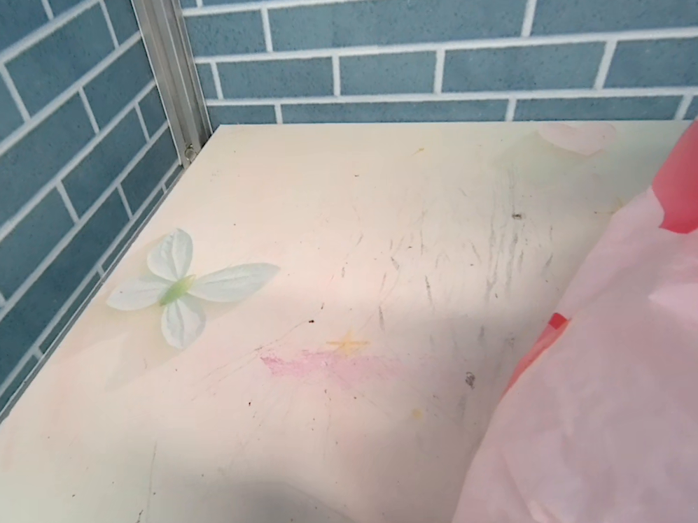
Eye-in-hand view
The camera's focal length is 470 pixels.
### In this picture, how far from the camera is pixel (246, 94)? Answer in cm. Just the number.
50.2

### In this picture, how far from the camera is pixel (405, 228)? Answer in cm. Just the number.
34.7

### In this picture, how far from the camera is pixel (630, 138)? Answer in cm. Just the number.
40.6

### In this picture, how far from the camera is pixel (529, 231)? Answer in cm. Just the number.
33.8

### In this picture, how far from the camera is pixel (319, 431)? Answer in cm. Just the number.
23.3

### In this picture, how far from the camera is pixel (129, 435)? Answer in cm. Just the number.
23.1

